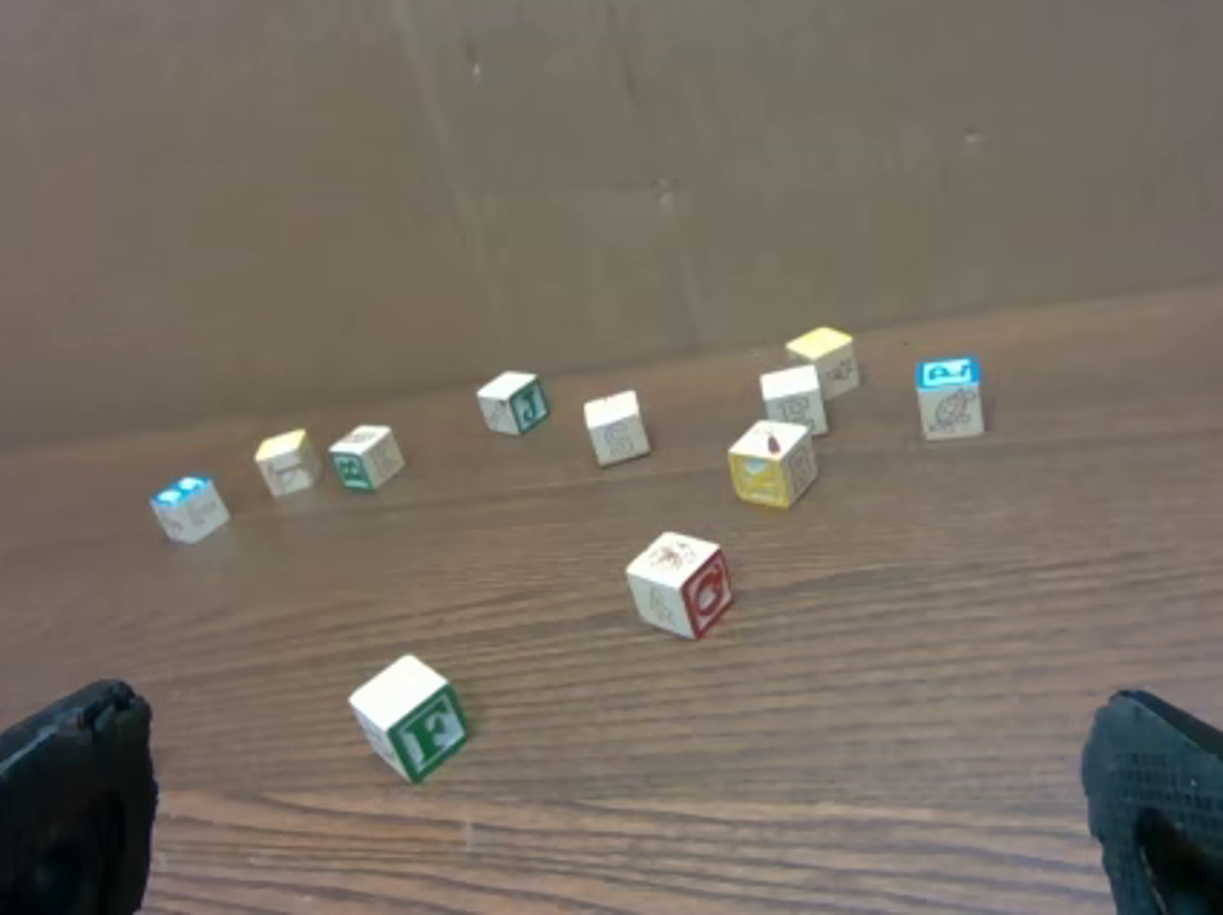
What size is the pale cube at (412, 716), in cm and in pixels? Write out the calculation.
Actual span ≈ 4.2 cm
Opposite edges: (377, 676), (448, 759)
Span in pixels = √((448 - 377)² + (759 - 676)²) = 109 px
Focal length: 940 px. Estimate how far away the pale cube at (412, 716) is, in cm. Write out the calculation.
Distance = focal length · actual span / span in pixels = 940 · 4.2 / 109 = 36.2 cm
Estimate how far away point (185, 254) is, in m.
0.73
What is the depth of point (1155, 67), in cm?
50.2
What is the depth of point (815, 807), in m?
0.30
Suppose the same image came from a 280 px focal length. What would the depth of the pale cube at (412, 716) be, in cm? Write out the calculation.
Distance = focal length · actual span / span in pixels = 280 · 4.2 / 109 = 10.8 cm
